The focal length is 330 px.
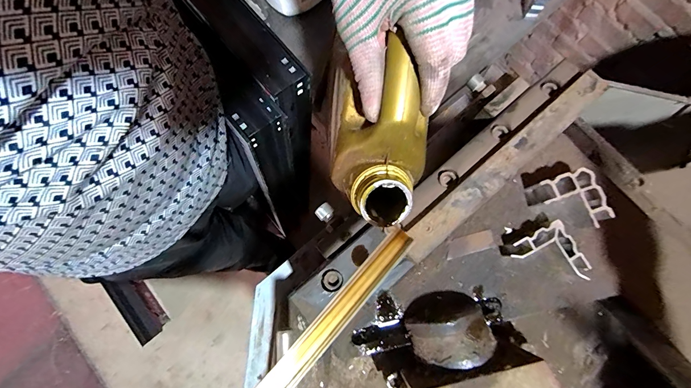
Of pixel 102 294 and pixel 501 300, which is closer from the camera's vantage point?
pixel 501 300

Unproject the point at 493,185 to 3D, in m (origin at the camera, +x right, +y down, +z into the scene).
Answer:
(0.147, -0.008, 0.323)

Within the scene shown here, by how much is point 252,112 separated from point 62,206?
0.271m

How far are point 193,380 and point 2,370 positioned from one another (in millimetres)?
697

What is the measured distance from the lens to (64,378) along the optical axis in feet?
3.651

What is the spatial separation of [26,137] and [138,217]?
119mm

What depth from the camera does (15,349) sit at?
4.004ft

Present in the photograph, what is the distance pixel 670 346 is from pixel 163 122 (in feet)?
1.658

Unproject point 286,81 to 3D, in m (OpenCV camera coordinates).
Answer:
(-0.085, -0.162, 0.469)

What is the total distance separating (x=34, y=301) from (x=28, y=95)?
139.7 cm

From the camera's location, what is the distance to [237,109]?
0.452 meters

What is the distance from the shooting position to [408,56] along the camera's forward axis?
23.7 centimetres

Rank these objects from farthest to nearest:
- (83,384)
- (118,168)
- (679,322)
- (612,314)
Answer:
1. (83,384)
2. (612,314)
3. (679,322)
4. (118,168)

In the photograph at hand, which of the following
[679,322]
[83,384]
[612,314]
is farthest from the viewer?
[83,384]

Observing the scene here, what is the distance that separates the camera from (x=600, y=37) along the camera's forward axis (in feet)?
3.116

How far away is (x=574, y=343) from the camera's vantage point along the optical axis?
343 mm

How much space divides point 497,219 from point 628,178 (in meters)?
0.195

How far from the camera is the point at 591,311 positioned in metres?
0.347

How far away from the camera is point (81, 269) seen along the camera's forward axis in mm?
393

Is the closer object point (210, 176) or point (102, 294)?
point (210, 176)

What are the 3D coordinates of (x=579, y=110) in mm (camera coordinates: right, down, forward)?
(244, -87, 340)

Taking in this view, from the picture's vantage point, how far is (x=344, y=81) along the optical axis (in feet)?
0.974

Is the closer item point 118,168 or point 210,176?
point 118,168
